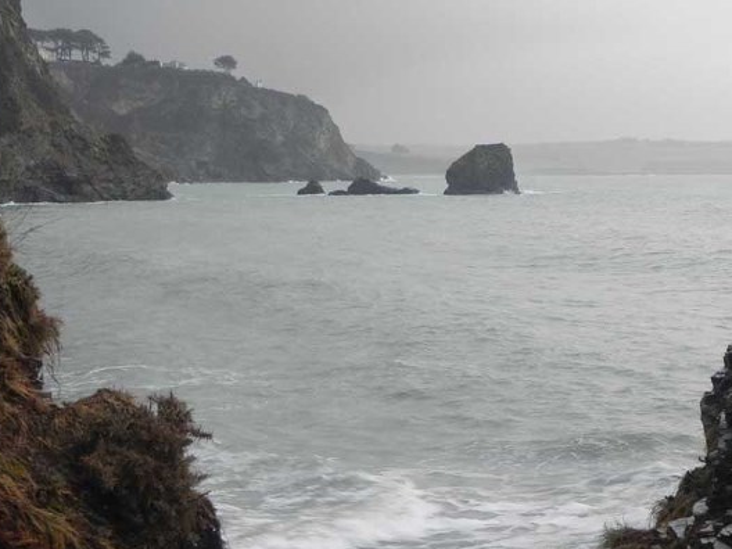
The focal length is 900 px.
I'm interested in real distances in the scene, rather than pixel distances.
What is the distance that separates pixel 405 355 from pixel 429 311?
612 cm

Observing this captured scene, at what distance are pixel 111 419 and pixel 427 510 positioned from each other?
224 inches

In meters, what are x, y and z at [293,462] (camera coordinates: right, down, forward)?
(-1.12, 2.89, 13.82)

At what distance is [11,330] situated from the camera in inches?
323

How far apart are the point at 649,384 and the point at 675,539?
1093cm

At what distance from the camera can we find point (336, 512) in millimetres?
11935

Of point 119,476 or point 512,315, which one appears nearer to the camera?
point 119,476

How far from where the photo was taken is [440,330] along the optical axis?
24104 mm

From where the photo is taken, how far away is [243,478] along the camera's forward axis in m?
13.1

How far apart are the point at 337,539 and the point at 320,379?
810 centimetres

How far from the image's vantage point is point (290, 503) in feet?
39.8

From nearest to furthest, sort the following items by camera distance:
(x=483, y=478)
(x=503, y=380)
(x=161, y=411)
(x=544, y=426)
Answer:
(x=161, y=411), (x=483, y=478), (x=544, y=426), (x=503, y=380)

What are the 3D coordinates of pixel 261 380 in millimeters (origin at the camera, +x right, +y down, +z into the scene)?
(-2180, 2214, 18750)

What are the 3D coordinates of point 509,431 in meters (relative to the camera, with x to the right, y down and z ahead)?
(2.49, 2.73, 15.55)

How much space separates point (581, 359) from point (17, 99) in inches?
2827

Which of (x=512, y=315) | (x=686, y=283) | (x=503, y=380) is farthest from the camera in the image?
(x=686, y=283)

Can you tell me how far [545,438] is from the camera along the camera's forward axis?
595 inches

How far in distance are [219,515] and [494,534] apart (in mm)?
3506

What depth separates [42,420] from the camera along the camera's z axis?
25.3 ft

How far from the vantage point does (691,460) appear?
13923 mm

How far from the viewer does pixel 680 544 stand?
7.91 meters

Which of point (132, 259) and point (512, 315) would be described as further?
point (132, 259)

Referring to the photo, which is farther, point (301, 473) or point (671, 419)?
point (671, 419)
